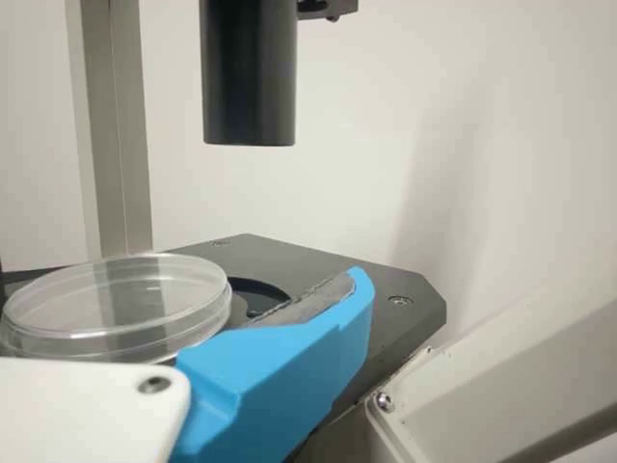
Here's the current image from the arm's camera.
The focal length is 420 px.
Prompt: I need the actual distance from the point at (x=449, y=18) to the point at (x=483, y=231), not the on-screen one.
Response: Around 0.188 meters.

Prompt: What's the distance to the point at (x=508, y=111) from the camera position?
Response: Around 0.350 meters.

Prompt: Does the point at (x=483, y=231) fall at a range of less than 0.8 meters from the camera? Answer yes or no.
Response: Yes.

